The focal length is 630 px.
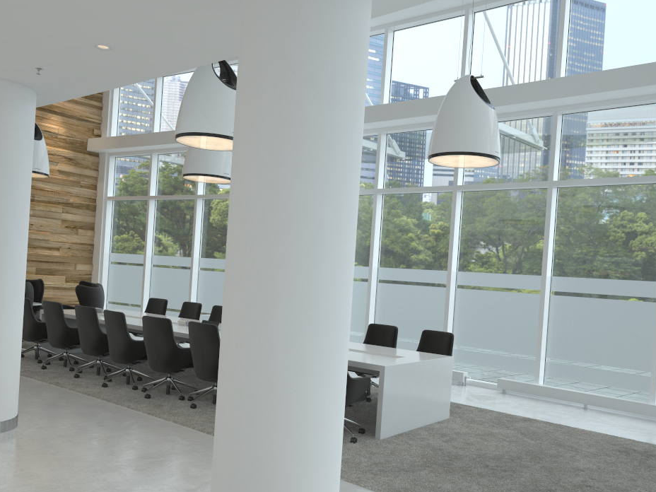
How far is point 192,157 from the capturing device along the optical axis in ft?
34.4

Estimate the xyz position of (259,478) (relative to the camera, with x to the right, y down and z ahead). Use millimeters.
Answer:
(-319, 1074, 2846)

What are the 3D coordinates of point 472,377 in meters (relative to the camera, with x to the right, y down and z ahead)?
(2.34, 2.12, 9.99)

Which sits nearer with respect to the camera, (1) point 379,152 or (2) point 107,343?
(2) point 107,343

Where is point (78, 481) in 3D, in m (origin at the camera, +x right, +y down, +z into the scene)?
(-1.79, 1.68, 4.41)

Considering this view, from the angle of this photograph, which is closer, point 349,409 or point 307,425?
point 307,425

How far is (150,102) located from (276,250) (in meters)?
13.7

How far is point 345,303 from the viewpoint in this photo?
3054 millimetres

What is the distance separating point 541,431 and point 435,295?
13.0ft

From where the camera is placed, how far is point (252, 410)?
2874 mm

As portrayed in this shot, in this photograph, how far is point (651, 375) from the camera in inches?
319

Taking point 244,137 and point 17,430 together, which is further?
point 17,430

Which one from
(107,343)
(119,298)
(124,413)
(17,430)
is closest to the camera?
(17,430)

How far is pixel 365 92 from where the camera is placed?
3189 millimetres

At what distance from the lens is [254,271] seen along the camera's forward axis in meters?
2.92

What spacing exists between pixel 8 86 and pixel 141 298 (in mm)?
9874

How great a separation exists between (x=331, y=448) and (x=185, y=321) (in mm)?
6226

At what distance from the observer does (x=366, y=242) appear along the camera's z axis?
37.9 feet

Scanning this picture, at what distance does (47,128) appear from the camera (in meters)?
15.0

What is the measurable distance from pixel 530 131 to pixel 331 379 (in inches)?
307

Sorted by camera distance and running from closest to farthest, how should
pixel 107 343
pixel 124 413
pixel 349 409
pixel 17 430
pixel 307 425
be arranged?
pixel 307 425 → pixel 17 430 → pixel 124 413 → pixel 349 409 → pixel 107 343

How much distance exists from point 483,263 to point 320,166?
298 inches

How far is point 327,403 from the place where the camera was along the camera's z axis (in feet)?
9.70
